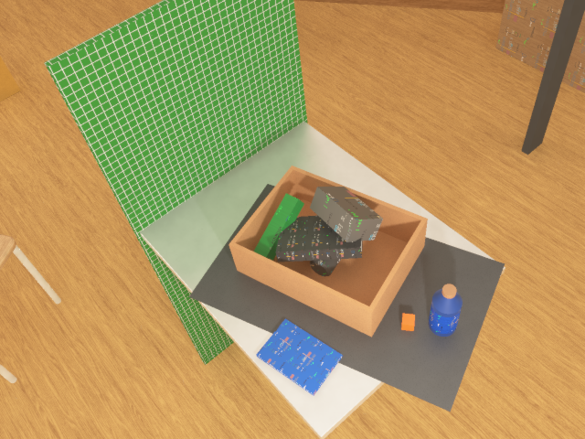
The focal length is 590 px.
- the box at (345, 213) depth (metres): 1.42
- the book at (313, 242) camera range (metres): 1.46
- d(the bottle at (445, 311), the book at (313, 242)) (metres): 0.35
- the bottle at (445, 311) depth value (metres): 1.31
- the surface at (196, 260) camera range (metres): 1.61
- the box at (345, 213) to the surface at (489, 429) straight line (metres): 1.20
